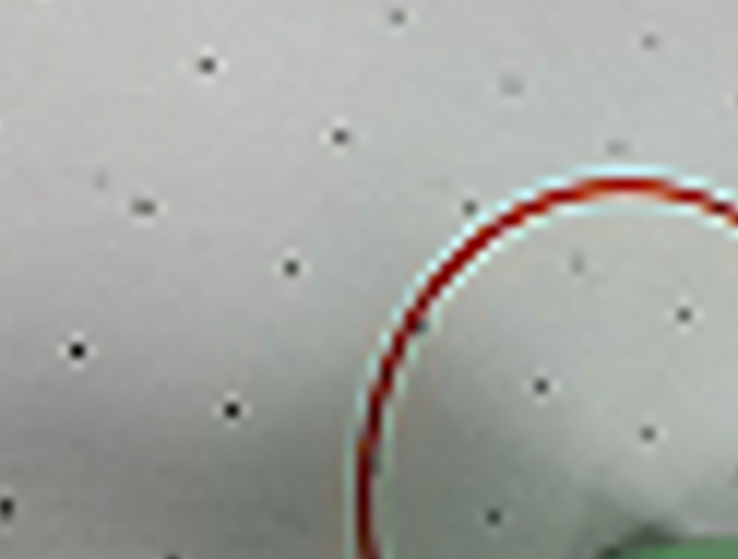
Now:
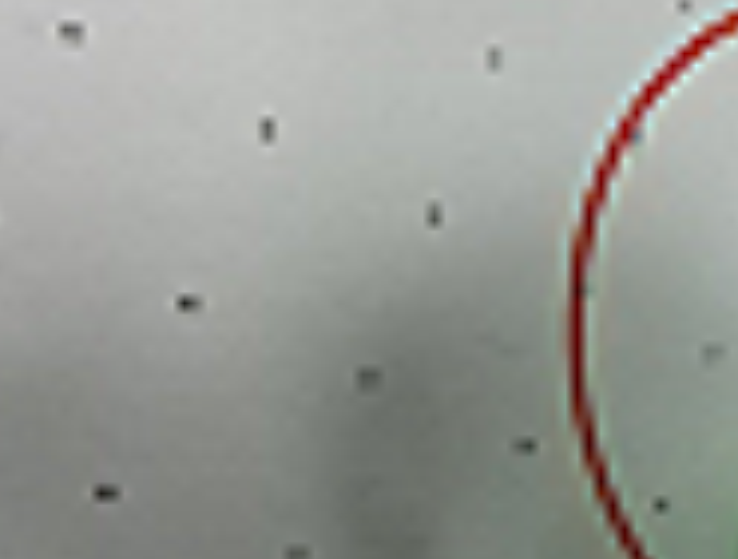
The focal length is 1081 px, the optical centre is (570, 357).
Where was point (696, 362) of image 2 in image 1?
[479, 523]
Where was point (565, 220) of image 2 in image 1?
[352, 408]
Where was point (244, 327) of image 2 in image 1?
[56, 524]
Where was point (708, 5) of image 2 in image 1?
[493, 204]
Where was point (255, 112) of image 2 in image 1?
[66, 337]
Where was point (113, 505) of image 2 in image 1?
out of view
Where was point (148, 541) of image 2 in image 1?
out of view
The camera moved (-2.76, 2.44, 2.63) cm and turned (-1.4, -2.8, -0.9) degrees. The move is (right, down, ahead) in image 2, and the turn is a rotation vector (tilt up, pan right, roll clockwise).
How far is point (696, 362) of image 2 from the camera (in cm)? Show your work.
In image 1: (479, 523)
Lens distortion: small
With the camera's turn undone = (479, 523) rotated by (1.4, 2.8, 0.9) degrees = (530, 495)
Shift in x = 530 - 696 = -166 px
Pixels from centre = 530 - 570 = -40 px
Depth = (focal length * move right - pixels from centre * move ahead) / shift = (1081 * (-2.76) - (-40) * 2.63) / (-166) = (-2983.56 - (-105.2)) / (-166) = -2878.36 / (-166) = 17.3 cm
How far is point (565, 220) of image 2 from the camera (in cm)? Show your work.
In image 1: (352, 408)
Lens distortion: small
With the camera's turn undone = (352, 408) rotated by (1.4, 2.8, 0.9) degrees = (406, 378)
Shift in x = 406 - 565 = -159 px
Pixels from centre = 406 - 570 = -164 px
Depth = (focal length * move right - pixels from centre * move ahead) / shift = (1081 * (-2.76) - (-164) * 2.63) / (-159) = (-2983.56 - (-431.32)) / (-159) = -2552.24 / (-159) = 16.1 cm
